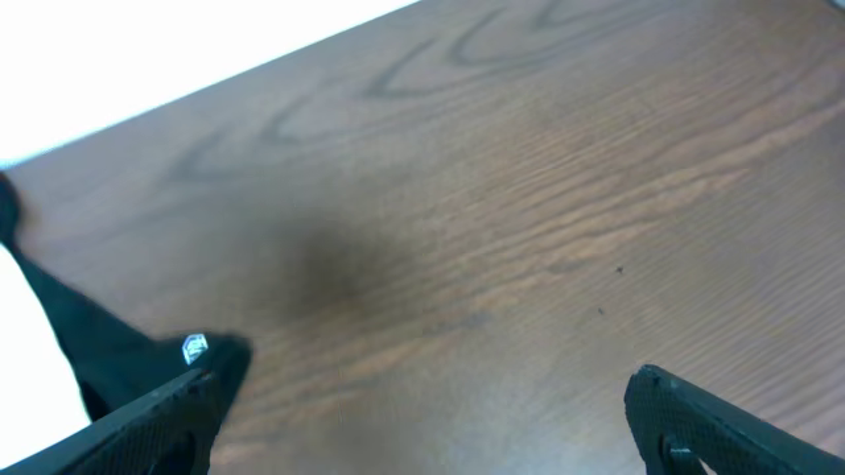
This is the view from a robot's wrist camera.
Operator: How far past the fingertips, in the pointing direction, is the small white logo? I need it in millimeters.
Robot: 171 mm
Operator: Does the black garment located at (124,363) appear on the left or right relative to the tool tip?
Robot: left
Operator: Right or left: which way to slide the gripper toward the small white logo?
Robot: left
Operator: how far till the fingertips are even with the black garment
I need it in millimeters.
Robot: 161 mm
